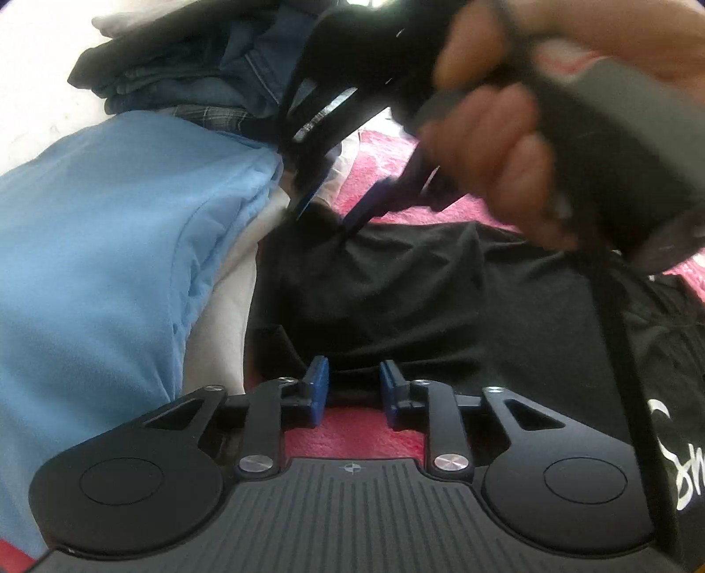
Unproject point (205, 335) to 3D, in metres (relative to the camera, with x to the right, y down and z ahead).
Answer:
(-0.056, 0.017, 0.115)

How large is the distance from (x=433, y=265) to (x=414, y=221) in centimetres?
5.8

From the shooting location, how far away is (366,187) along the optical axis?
11.57 inches

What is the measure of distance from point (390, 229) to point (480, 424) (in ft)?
0.62

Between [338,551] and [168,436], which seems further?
[168,436]

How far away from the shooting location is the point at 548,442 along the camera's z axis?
0.192ft

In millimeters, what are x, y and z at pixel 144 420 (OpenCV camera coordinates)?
(-55, 34, 69)

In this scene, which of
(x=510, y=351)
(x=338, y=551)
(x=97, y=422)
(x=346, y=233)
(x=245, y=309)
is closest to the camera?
(x=338, y=551)

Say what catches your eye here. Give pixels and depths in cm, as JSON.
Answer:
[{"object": "black T-shirt", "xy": [397, 285], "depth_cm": 21.0}, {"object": "light blue garment", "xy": [97, 246], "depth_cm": 9.3}]

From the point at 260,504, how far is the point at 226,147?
202mm

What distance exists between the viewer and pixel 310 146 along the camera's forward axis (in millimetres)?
169

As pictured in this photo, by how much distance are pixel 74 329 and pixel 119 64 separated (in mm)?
241

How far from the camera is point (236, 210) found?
5.70 inches

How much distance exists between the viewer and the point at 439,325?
19.0 centimetres

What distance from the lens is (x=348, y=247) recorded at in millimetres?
230

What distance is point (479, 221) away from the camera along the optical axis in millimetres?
283

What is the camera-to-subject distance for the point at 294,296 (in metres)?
0.19

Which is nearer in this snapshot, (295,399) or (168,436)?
(168,436)
